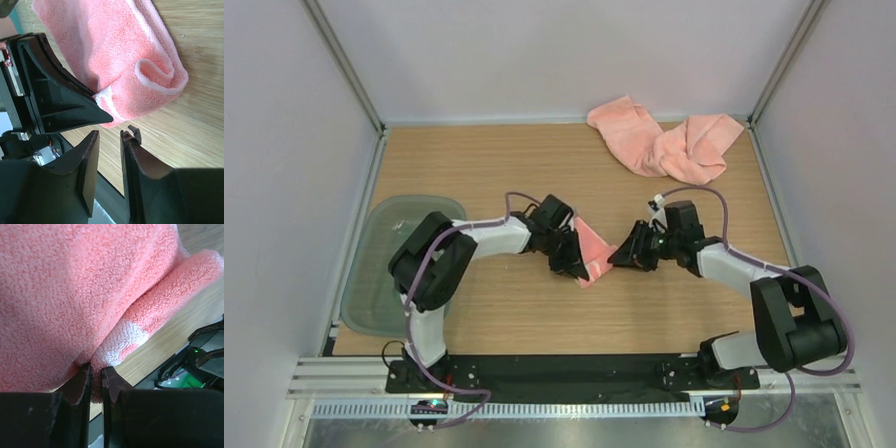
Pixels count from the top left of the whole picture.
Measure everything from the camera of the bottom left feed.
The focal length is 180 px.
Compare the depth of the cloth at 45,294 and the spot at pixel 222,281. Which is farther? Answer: spot at pixel 222,281
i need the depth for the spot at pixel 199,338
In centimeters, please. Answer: 14.5
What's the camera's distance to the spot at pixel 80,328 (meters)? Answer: 0.099
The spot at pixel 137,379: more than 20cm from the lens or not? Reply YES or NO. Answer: YES.
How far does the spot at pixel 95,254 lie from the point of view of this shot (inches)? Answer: 3.3
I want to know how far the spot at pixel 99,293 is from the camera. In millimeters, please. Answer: 95
